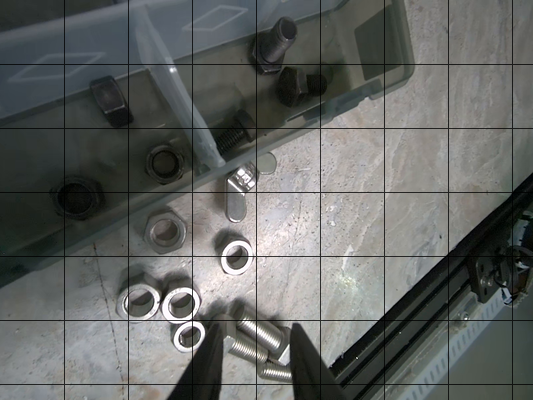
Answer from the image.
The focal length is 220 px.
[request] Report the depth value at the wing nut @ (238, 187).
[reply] 14.8cm
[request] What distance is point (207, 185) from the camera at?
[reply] 15.3cm
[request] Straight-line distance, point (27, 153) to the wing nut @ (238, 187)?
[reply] 11.3cm
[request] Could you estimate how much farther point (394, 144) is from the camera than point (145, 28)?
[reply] 14.0cm
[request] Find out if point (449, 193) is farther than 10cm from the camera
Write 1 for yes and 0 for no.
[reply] 1
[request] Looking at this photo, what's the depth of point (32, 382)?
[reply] 12.2cm
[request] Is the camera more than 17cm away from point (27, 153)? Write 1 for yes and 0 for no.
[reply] 0
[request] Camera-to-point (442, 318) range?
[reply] 28.1cm
